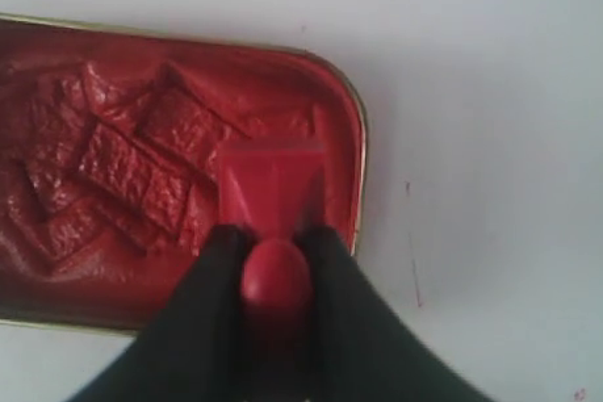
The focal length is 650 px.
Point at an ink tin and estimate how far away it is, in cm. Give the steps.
Position in the image: (51, 176)
Edges: (99, 326), (130, 34)
Span in pixels = √((130 - 99)² + (326 - 34)²) = 294 px
Actual span ≈ 8.6 cm
Depth = focal length · actual span / span in pixels = 650 · 8.6 / 294 = 19.0 cm
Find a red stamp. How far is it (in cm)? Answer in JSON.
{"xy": [271, 191], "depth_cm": 11.0}
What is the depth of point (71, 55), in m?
0.194
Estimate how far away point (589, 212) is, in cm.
19.8
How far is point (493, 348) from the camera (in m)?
0.196
